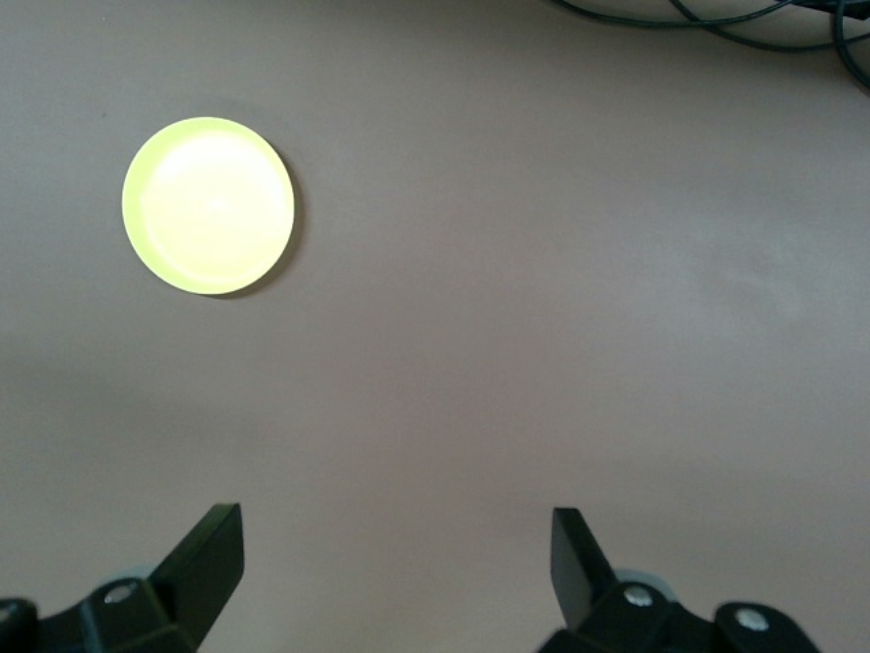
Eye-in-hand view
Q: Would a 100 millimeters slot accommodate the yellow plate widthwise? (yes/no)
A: No.
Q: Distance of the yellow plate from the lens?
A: About 566 millimeters.
